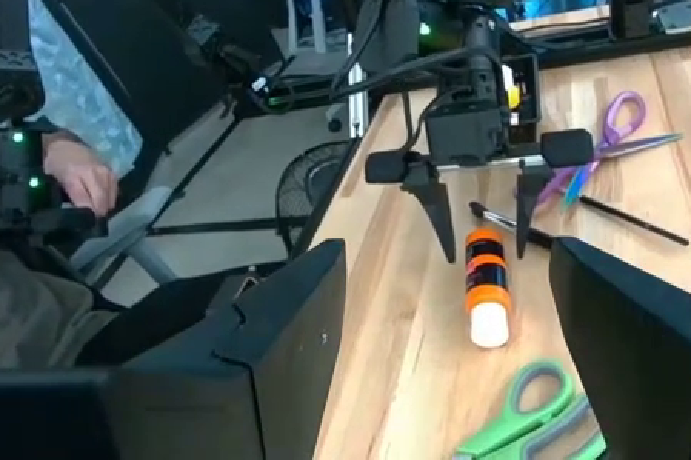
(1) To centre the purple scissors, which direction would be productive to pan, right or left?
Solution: right
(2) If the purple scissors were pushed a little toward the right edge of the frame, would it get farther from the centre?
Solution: yes
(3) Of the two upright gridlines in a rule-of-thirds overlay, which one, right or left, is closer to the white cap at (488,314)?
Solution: right
